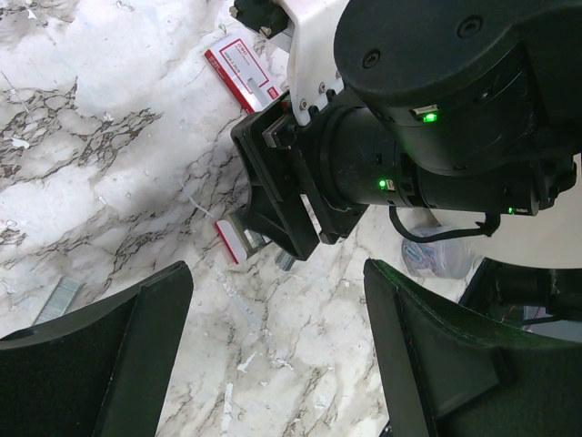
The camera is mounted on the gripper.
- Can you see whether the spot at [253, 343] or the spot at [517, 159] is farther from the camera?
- the spot at [253, 343]
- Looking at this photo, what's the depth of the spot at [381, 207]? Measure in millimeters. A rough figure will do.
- 404 mm
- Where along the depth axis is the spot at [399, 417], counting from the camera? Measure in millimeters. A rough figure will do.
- 104 mm
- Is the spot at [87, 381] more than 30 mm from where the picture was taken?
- yep
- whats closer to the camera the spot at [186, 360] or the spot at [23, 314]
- the spot at [23, 314]
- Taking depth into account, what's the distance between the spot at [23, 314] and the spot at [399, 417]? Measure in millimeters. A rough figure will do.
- 223 mm
